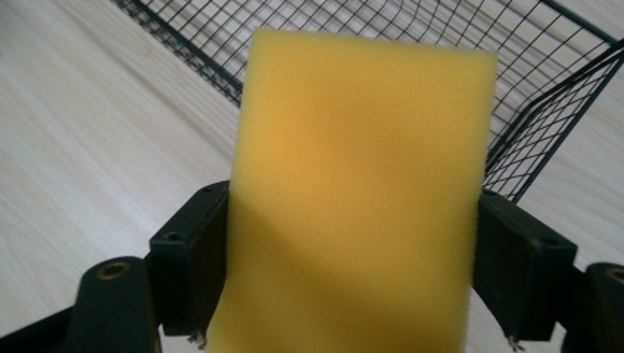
depth to the spot at <395, 158> = 0.083 m.
distance from the spot at <334, 140> to the spot at <31, 233> = 0.265 m.
distance from camera to the sponge @ <353, 191> = 0.084 m.
the spot at <208, 255> camera depth = 0.075 m.
the spot at <208, 255> ↔ the sponge @ <353, 191> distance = 0.039 m.
farther item, the spot at <334, 140> vs the spot at <62, 268> = The spot at <62, 268>.
the basket @ <543, 111> depth from viewpoint = 0.223 m.
the spot at <31, 233> compared to the spot at <270, 306>, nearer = The spot at <270, 306>.
